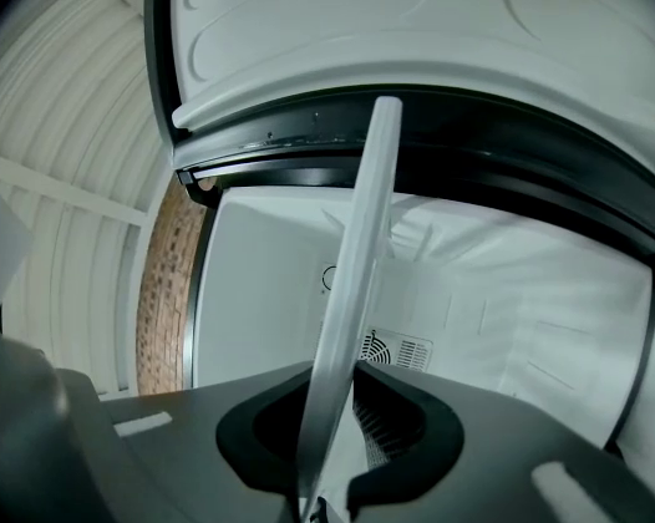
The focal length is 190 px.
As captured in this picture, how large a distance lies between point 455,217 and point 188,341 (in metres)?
0.258

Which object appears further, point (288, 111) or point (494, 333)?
point (494, 333)

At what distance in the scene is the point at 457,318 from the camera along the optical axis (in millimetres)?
255

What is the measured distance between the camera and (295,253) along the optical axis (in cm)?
27.3

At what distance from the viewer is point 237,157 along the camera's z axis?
104mm

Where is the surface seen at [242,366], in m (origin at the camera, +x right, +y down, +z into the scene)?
(-0.109, 0.130, 0.206)

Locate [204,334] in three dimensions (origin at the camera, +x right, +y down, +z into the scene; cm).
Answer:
(-12.5, 7.2, 16.5)

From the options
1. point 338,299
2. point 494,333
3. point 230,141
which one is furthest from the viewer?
point 494,333

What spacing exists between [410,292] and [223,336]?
0.275 m

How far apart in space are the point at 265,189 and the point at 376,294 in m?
0.239

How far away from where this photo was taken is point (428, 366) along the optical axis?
0.258 m

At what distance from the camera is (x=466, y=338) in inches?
9.60

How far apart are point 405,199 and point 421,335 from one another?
0.839 ft

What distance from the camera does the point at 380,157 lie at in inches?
2.61

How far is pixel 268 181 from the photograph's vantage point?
0.140 meters

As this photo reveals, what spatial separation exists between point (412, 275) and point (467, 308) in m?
0.108

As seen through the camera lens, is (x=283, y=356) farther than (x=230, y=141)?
Yes

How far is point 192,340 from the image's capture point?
162 millimetres

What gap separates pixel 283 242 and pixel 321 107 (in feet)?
0.615

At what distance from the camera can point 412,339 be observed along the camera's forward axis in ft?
0.904

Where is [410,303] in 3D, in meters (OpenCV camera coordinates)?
(0.137, 0.069, 0.287)

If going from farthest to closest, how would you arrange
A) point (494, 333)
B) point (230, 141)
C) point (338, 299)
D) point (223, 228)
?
point (494, 333), point (223, 228), point (230, 141), point (338, 299)
